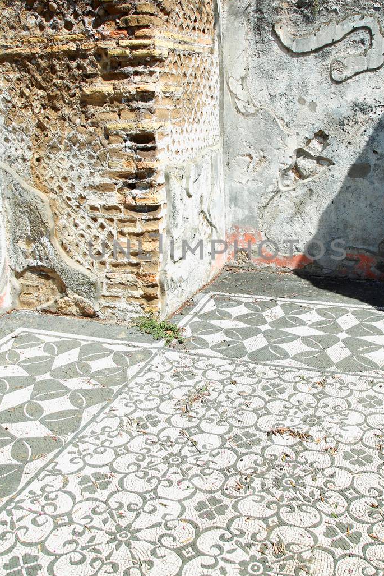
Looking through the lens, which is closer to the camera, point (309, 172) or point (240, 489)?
point (240, 489)

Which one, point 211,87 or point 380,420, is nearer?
point 380,420

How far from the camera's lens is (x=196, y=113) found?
3915 mm

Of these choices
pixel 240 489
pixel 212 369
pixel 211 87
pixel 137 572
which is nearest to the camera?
pixel 137 572

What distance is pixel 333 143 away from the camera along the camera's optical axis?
13.9ft

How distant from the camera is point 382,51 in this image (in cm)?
395

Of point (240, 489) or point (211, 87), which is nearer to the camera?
point (240, 489)

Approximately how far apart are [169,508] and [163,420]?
22.7 inches

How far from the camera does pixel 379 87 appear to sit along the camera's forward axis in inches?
158

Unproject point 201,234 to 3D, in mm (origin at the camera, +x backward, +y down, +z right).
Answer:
(-4187, -386, 69)

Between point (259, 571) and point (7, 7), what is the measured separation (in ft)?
10.8

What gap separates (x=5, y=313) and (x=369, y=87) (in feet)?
9.65

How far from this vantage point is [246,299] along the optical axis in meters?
4.18

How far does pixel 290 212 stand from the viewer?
4.48 m

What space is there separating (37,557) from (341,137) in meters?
3.35

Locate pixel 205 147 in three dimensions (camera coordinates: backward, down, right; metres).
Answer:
(-4.11, -1.00, 0.10)

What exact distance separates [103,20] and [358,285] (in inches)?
100

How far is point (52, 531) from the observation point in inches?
83.3

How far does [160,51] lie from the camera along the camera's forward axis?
3265 millimetres

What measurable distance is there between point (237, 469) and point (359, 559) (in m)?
0.59

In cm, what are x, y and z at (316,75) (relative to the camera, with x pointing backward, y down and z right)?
(-414, -153, 90)

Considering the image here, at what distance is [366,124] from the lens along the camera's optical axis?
412cm

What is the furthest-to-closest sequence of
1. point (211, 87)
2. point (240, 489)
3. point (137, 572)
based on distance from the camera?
point (211, 87)
point (240, 489)
point (137, 572)
